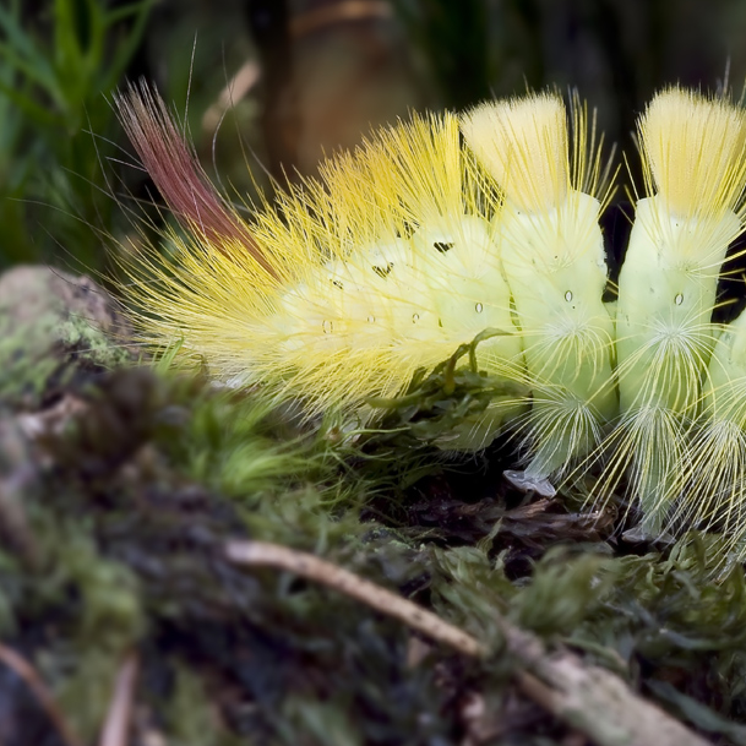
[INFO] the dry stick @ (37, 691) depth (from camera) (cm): 4.9
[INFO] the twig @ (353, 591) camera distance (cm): 5.5
